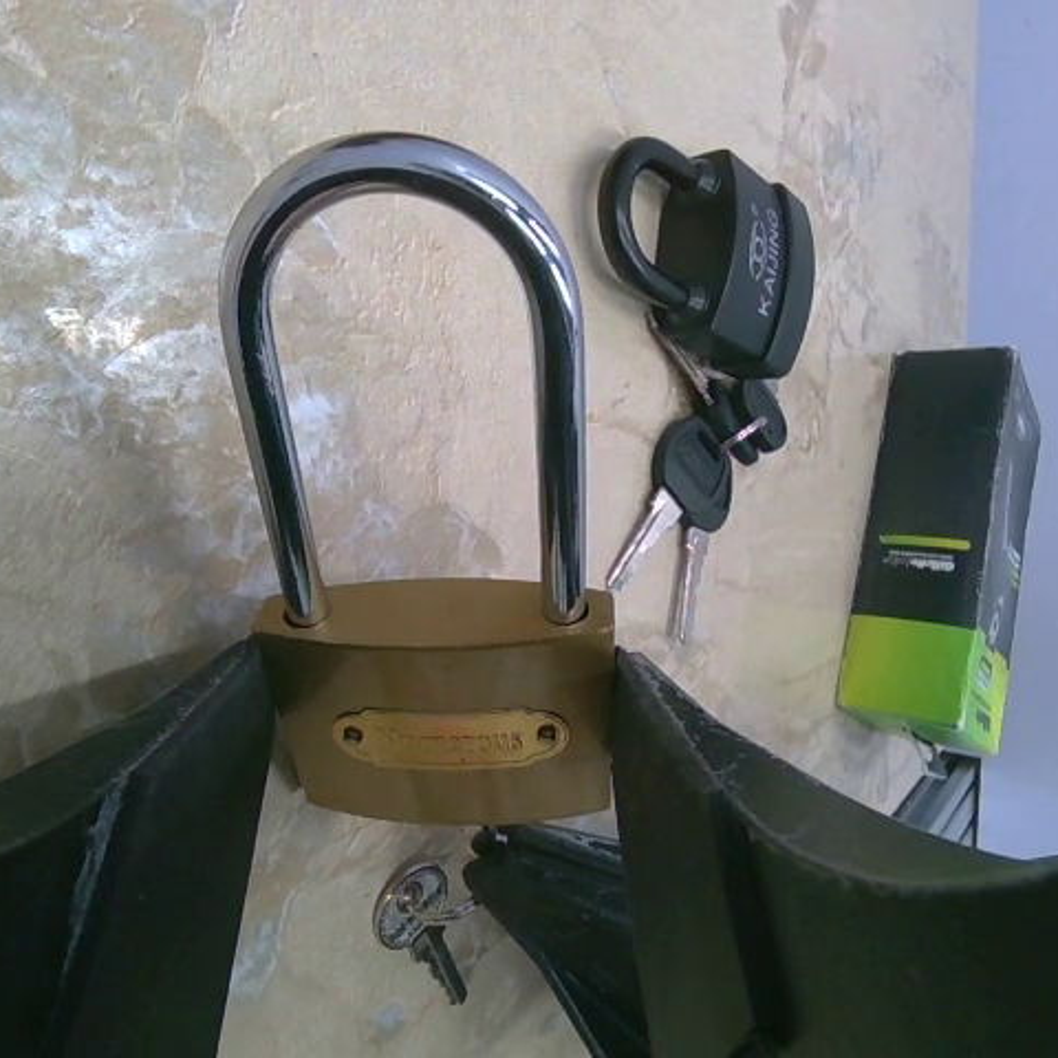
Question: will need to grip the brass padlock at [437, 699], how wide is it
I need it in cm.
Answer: 4.6 centimeters.

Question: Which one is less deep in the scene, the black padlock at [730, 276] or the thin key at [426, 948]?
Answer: The thin key.

